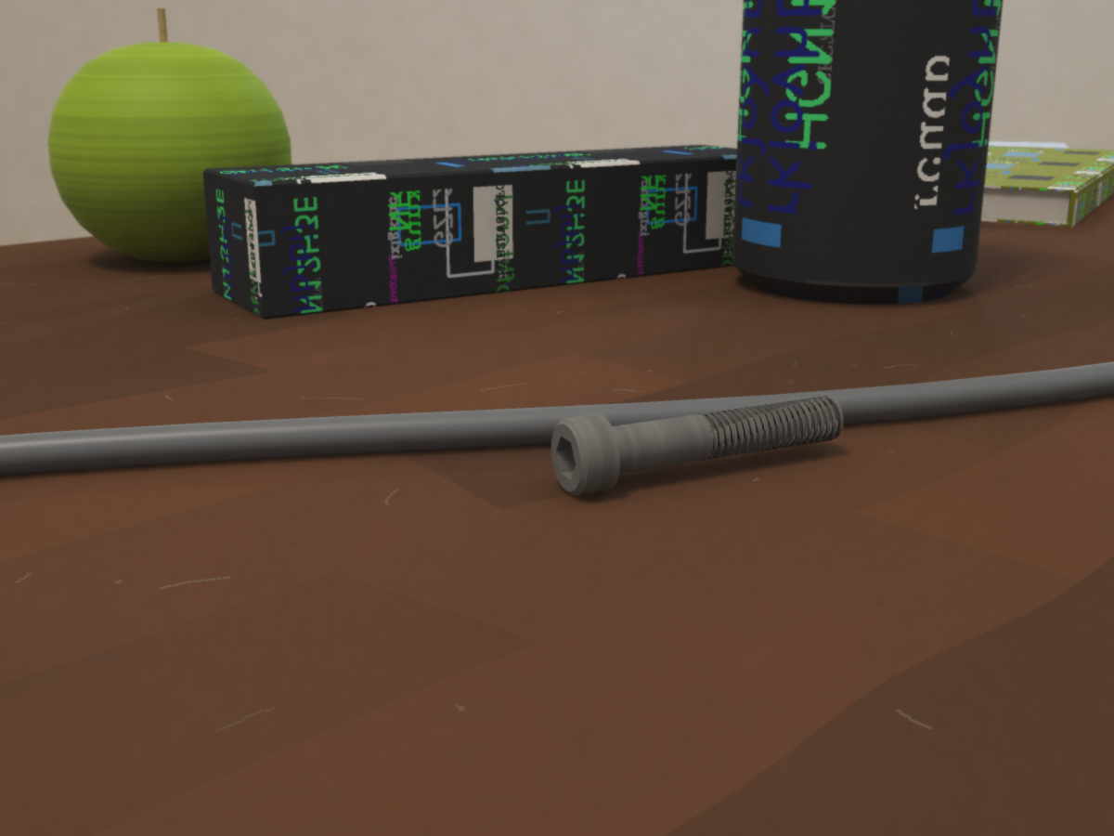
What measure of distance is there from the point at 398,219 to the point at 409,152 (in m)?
2.62

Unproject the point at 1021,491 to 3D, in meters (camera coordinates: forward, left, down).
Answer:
(0.198, -0.075, 0.012)

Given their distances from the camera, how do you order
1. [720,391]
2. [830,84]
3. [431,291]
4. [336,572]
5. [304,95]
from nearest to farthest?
[336,572] < [720,391] < [830,84] < [431,291] < [304,95]

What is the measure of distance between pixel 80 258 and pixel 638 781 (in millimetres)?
352

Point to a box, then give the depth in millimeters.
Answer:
(463,225), 346 millimeters

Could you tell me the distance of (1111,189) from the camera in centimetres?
59.7

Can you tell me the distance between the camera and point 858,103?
0.32m

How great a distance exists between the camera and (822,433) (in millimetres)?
212

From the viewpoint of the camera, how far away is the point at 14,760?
123mm

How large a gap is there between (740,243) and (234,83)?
0.16 metres

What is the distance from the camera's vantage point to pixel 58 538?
179mm

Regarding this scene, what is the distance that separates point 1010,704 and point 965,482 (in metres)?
0.07

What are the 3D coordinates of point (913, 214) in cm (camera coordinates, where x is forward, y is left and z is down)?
(33.1, -9.6, -5.5)

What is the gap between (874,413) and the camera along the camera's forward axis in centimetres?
23.1

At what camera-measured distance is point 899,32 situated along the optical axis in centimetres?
31.7

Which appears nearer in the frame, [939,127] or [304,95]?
[939,127]

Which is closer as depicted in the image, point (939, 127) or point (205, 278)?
point (939, 127)

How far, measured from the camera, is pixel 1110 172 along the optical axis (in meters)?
0.58
